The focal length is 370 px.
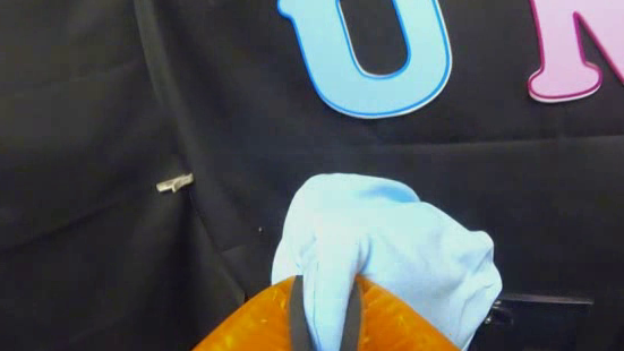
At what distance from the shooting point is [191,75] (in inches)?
34.26

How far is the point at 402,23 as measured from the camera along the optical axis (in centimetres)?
52.4

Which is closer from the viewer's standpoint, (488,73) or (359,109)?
(488,73)

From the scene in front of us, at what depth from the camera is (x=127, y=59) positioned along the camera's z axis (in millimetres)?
871

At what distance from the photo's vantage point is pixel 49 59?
705 mm

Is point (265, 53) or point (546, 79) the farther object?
point (265, 53)

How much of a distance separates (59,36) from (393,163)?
0.873m

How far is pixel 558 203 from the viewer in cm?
50.8

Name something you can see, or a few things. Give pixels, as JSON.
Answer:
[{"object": "pale blue cloth", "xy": [396, 250]}]

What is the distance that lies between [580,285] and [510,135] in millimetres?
374

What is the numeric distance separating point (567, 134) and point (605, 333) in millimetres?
536

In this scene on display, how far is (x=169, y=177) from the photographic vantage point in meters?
0.972

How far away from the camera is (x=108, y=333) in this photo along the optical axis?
0.804 m

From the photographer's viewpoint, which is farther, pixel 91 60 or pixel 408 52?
pixel 91 60

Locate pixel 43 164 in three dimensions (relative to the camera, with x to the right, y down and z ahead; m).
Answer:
(-0.632, -0.001, 0.708)

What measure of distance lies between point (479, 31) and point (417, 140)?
9.27 inches

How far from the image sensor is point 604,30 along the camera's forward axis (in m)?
0.351

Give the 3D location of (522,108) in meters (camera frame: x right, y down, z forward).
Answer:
(0.313, -0.106, 0.480)
